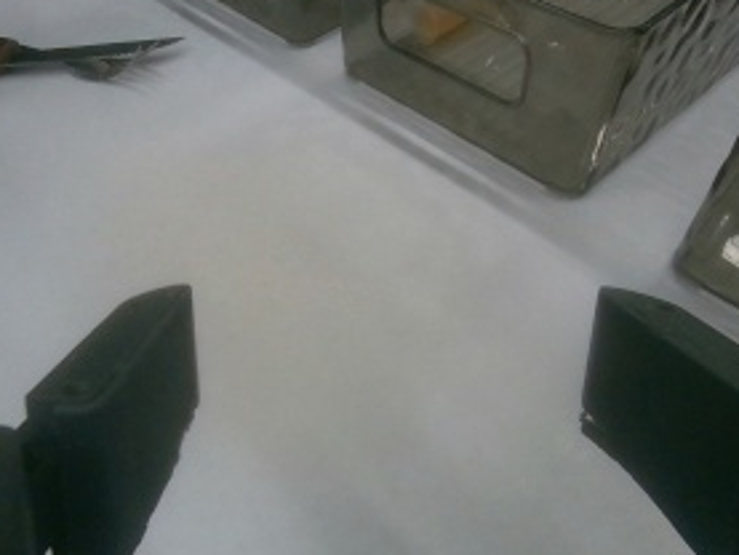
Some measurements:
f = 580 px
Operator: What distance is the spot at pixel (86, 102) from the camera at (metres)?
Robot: 0.312 metres
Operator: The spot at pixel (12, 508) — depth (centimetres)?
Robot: 5.3 centimetres
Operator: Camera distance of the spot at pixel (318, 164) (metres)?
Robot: 0.275 metres
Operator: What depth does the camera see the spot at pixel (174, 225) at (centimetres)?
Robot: 25.0 centimetres
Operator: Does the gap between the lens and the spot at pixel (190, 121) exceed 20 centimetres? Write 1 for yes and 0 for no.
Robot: 1
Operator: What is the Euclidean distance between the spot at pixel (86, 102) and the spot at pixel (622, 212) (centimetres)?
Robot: 27.8 centimetres
